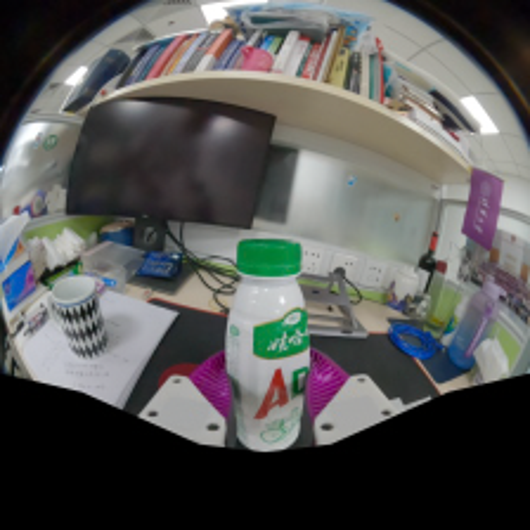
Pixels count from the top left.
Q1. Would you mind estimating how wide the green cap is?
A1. 1.7cm

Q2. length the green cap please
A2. 3.2cm

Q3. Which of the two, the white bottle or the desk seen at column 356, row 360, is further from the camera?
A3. the desk

